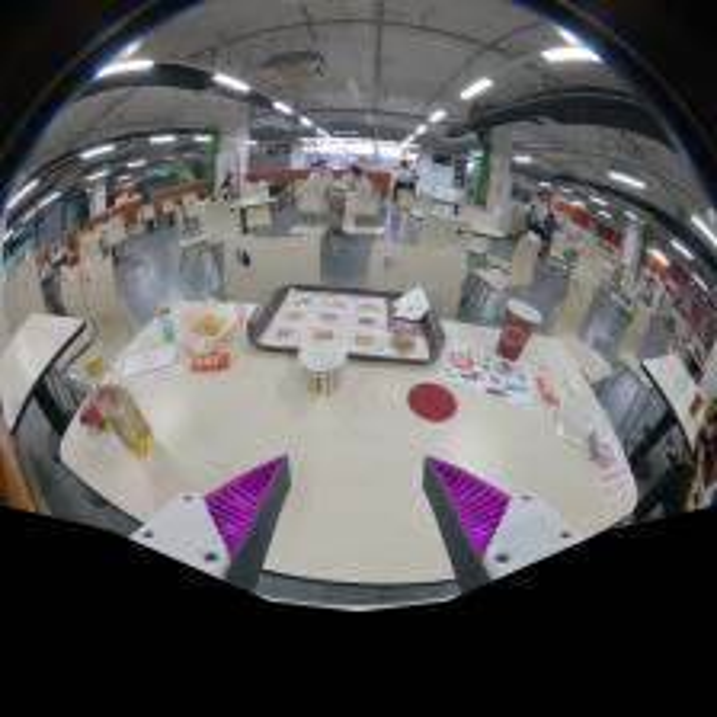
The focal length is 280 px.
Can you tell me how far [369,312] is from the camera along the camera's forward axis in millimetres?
707

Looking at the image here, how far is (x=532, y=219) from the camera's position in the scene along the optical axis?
527.4cm

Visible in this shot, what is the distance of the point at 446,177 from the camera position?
6.131m

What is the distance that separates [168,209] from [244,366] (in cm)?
717.6

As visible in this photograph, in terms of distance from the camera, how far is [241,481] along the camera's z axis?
10.6cm

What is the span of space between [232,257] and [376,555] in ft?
3.177

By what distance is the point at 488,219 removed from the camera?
2828mm

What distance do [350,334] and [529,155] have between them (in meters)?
7.951

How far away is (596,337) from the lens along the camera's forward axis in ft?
8.386

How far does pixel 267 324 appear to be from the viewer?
0.628 m

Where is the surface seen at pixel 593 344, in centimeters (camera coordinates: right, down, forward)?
(274.5, -15.2, 240.0)

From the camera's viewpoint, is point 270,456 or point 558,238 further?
point 558,238

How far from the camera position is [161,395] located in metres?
0.425

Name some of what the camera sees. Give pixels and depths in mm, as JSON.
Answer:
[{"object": "printed board", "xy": [340, 321], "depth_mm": 655}]

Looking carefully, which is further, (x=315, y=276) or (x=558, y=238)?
(x=558, y=238)

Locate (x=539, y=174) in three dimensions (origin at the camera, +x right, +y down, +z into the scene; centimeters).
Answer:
(482.4, -491.9, 502.1)

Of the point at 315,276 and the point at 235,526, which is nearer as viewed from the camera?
the point at 235,526

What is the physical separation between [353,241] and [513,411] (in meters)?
4.118
